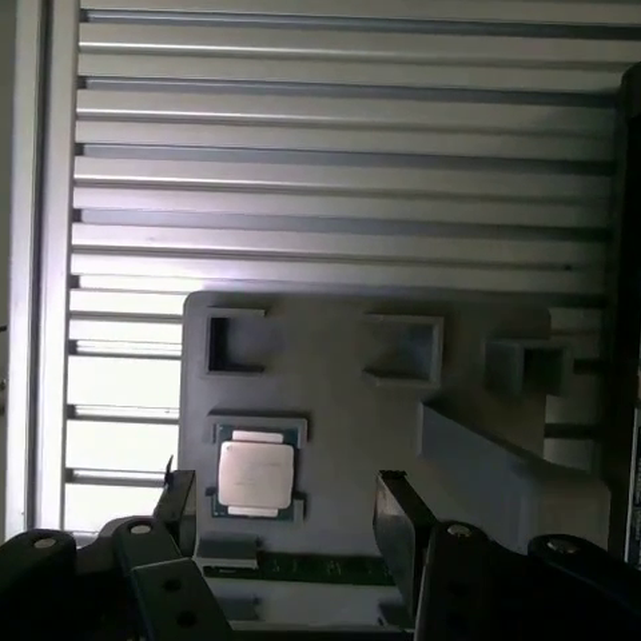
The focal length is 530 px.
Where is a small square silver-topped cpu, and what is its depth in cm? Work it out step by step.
Position in the image: (254, 470)
Endpoints: (217, 476), (292, 481)
Size in the image = √((292 - 217)² + (481 - 476)²) = 75 px
Physical size ≈ 4.2 cm
Distance = focal length × physical size / size in the image = 530 × 4.2 / 75 = 29.7 cm
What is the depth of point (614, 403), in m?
0.302
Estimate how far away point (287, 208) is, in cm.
31.5
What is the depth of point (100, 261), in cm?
31.8
